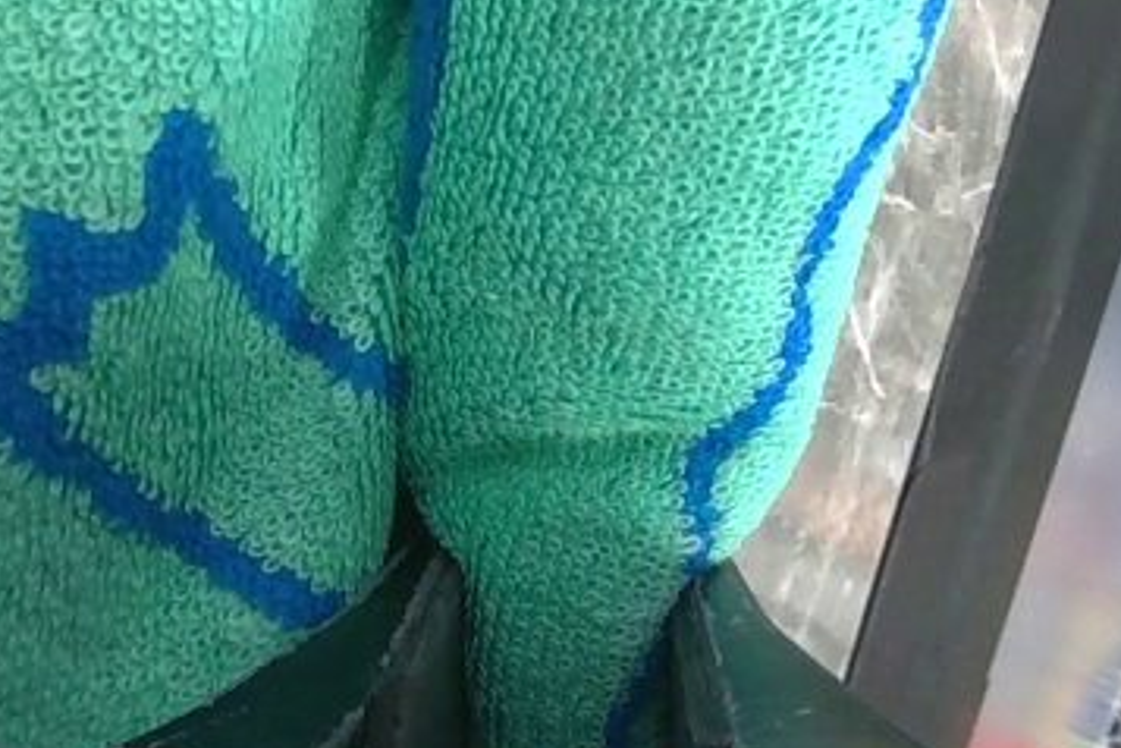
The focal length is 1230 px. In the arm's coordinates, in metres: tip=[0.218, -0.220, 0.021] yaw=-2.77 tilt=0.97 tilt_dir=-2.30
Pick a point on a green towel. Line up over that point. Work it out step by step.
Green towel: pixel (149, 177)
Going straight down, the gripper lands at: (546, 527)
Error right in the picture ≈ -0.042 m
Error up in the picture ≈ 0.056 m
Picture right, in the arm's axes = (cos(yaw), sin(yaw)) = (cos(-2.77), sin(-2.77)) = (-0.932, -0.363)
Picture up, in the arm's axes = (-sin(yaw), cos(yaw)) = (0.363, -0.932)
Move = error right × picture right + error up × picture up = -0.042 × (-0.932, -0.363) + 0.056 × (0.363, -0.932) = (0.059, -0.037) m
New position = tip + move = (0.218, -0.220) + (0.059, -0.037) = (0.277, -0.257) m
Length of the move = √(0.059² + (-0.037)²) = 0.070 m
Already lined up (within 0.02 m)? 0.070 ≥ 0.02, so no
